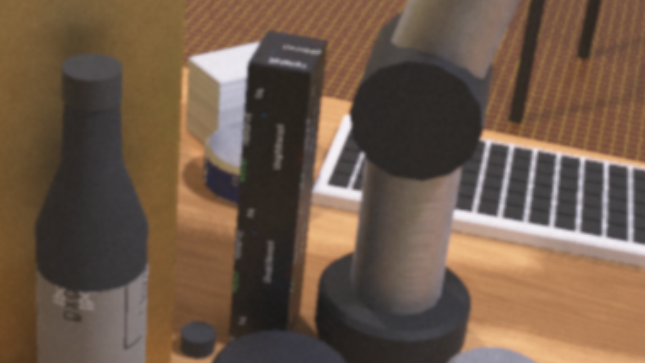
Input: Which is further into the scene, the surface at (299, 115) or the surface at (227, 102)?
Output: the surface at (227, 102)
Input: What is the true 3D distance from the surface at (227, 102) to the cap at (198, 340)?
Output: approximately 26.0 cm
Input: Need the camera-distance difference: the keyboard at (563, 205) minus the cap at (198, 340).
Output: approximately 17.5 cm
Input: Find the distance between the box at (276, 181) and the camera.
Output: approximately 73.9 cm
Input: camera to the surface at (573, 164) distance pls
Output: approximately 101.8 cm
